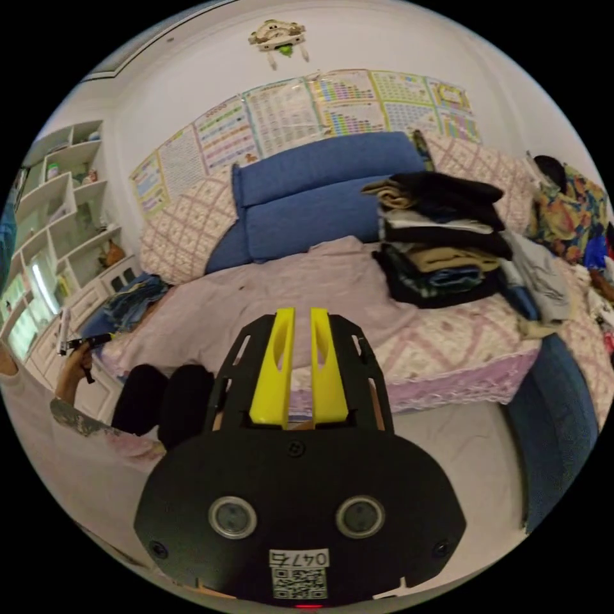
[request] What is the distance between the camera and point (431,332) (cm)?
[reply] 41.4 centimeters
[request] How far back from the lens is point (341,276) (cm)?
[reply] 69.4 centimeters
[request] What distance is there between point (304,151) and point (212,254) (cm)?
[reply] 84.6 centimeters
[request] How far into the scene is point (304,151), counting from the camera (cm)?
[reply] 77.7 centimeters
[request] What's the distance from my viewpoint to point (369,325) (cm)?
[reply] 44.8 centimeters
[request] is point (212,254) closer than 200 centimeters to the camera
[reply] yes
